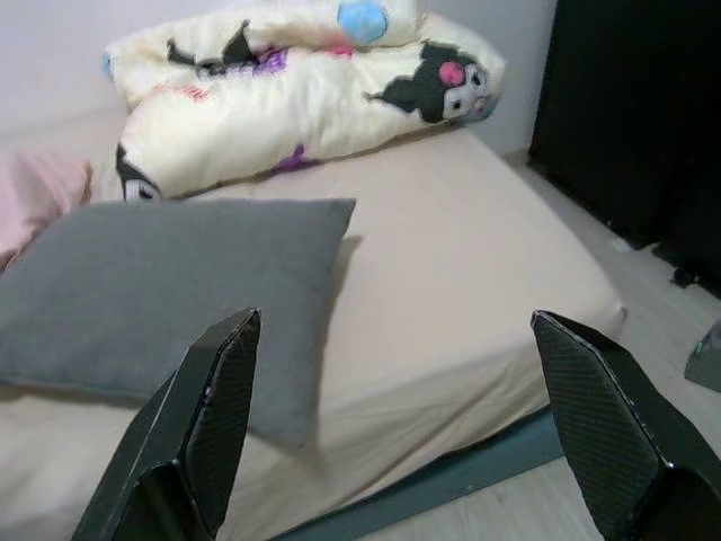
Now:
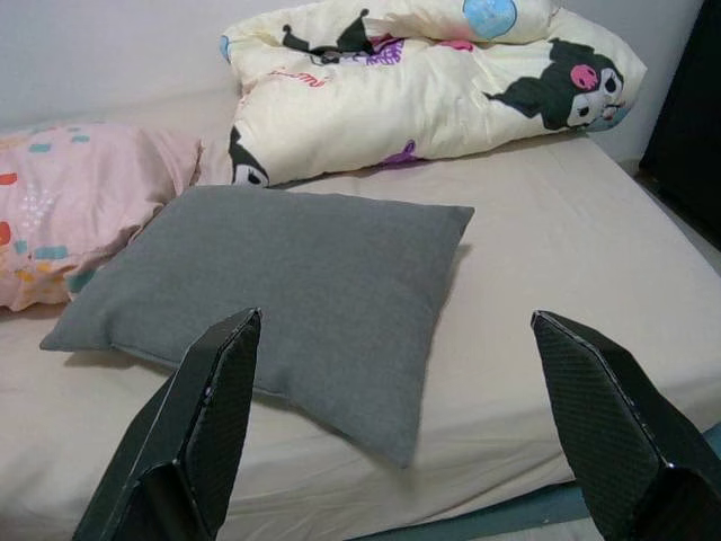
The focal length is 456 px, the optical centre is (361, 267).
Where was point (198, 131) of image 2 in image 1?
[86, 152]
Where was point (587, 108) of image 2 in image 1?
[459, 101]
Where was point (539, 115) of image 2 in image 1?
[416, 110]
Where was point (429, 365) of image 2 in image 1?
[326, 351]
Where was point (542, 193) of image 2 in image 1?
[426, 182]
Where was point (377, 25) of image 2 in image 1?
[259, 35]
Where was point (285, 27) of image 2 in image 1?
[169, 42]
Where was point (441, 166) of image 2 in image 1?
[332, 166]
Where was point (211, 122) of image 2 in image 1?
[99, 142]
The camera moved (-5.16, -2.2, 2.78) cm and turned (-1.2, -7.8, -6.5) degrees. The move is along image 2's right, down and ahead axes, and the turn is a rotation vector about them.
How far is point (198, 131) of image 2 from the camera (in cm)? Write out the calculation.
In image 1: (86, 152)
Lens distortion: small
Without the rotation = (86, 152) rotated by (1.2, 7.8, 6.5) degrees = (177, 125)
Shift in x = 177 - 198 = -21 px
Pixels from centre = 177 - 361 = -184 px
Depth = (focal length × move right - pixels from centre × move ahead) / shift = (456 × (-5.16) - (-184) × 2.78) / (-21) = (-2352.96 - (-511.52)) / (-21) = -1841.44 / (-21) = 87.7 cm
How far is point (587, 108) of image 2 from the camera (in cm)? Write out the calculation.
In image 1: (459, 101)
Lens distortion: small
Without the rotation = (459, 101) rotated by (1.2, 7.8, 6.5) degrees = (547, 99)
Shift in x = 547 - 587 = -40 px
Pixels from centre = 547 - 361 = 186 px
Depth = (focal length × move right - pixels from centre × move ahead) / shift = (456 × (-5.16) - 186 × 2.78) / (-40) = (-2352.96 - 517.08) / (-40) = -2870.04 / (-40) = 71.8 cm
